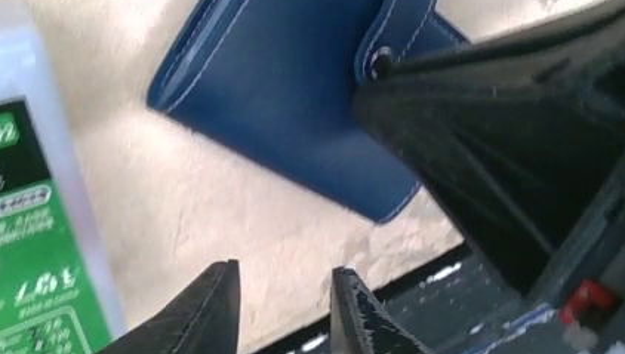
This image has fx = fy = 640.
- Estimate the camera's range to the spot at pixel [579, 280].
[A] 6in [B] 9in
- [A]
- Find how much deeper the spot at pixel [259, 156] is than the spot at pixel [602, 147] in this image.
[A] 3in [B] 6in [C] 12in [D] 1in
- [A]
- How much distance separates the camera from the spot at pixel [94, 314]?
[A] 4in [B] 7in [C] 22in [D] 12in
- [B]
